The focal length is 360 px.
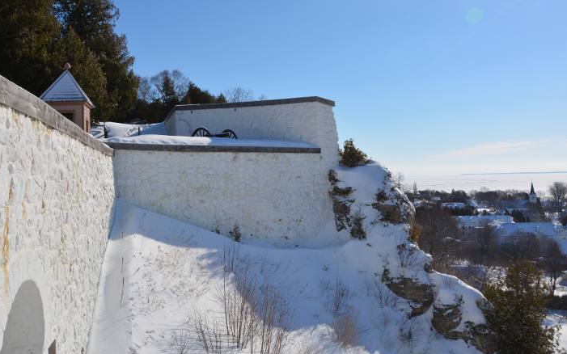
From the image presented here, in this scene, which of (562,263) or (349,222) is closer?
(349,222)

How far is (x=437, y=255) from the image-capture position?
70.9 ft

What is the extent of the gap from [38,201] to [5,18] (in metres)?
10.4

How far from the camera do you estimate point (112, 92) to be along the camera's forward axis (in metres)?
16.6

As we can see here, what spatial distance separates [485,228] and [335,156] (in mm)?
38171

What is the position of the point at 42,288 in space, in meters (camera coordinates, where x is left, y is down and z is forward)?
(2.41, 1.12, 3.53)

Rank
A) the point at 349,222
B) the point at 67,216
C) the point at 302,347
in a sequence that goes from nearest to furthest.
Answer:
the point at 67,216, the point at 302,347, the point at 349,222

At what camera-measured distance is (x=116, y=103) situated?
53.1 feet

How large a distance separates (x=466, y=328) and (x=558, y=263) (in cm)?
3757

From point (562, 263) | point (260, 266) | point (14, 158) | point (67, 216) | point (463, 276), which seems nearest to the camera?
point (14, 158)

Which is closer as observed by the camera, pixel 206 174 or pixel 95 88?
pixel 206 174

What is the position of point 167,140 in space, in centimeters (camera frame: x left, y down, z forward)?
(333, -105, 1022)

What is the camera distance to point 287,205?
38.6 ft

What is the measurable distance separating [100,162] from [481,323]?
36.0ft

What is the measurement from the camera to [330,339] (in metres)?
8.17

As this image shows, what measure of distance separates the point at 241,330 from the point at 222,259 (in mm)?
2552

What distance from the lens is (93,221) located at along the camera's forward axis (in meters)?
6.06

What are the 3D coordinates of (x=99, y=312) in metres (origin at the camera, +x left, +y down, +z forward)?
(2.91, 2.15, 5.64)

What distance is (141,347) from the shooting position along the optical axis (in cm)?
522

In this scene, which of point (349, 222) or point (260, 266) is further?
point (349, 222)

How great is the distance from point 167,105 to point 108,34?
770cm

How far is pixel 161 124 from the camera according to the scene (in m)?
17.6

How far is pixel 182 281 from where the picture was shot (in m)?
7.16
